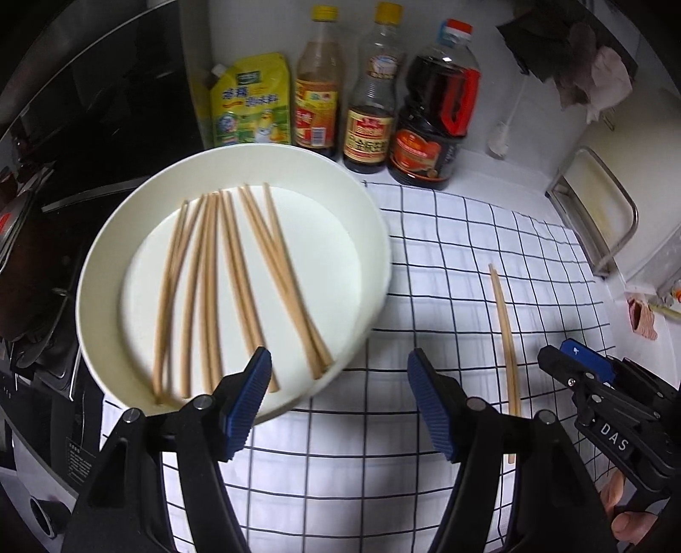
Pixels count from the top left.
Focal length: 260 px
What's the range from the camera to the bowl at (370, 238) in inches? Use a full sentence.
The depth of the bowl at (370, 238) is 8.7 in.
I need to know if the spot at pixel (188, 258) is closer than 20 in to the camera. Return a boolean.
True
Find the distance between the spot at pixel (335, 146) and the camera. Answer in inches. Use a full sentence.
The spot at pixel (335, 146) has a depth from the camera of 13.5 in.
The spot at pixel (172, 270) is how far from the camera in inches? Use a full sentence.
The z-distance from the camera to the spot at pixel (172, 270) is 8.9 in.
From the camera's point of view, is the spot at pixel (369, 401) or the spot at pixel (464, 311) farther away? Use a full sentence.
Depth comparison of the spot at pixel (464, 311) and the spot at pixel (369, 401): the farther is the spot at pixel (464, 311).
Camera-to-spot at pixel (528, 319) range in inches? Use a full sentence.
From the look of it, the spot at pixel (528, 319) is 10.2 in from the camera.
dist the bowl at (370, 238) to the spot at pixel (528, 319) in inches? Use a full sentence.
A string stretched from the bowl at (370, 238) to the spot at pixel (528, 319) would measure 8.9 in.
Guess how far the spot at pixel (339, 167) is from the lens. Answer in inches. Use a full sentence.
From the lens, the spot at pixel (339, 167) is about 9.2 in away.
